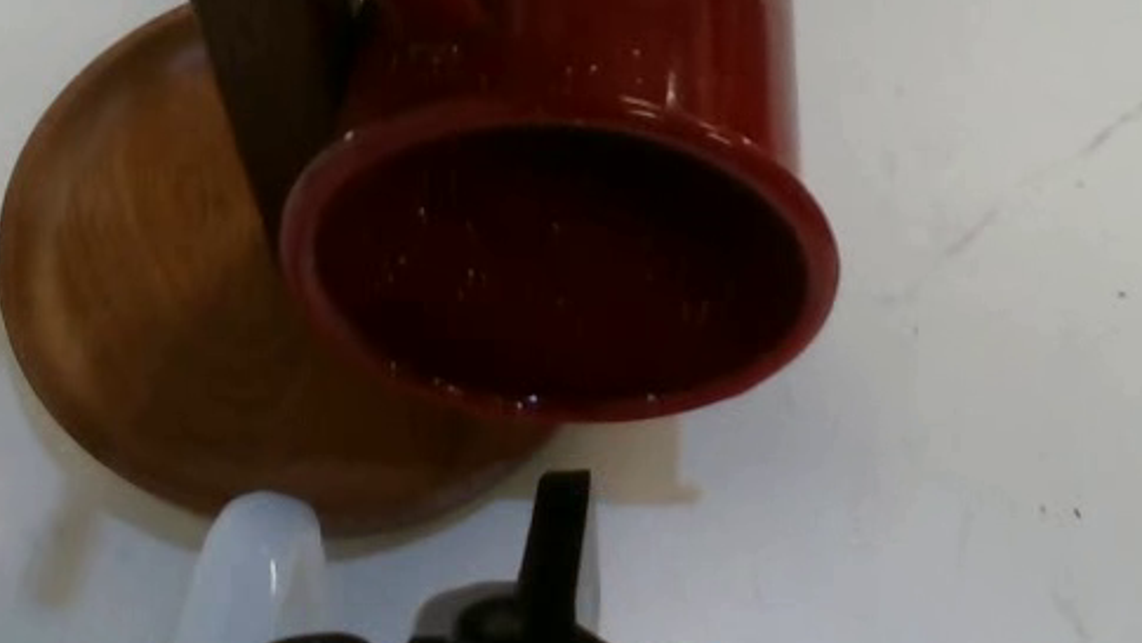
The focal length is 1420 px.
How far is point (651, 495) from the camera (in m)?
0.328
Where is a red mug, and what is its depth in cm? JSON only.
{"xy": [559, 222], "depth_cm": 31.0}
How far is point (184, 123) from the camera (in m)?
0.341
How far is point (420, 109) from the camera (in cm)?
22.7
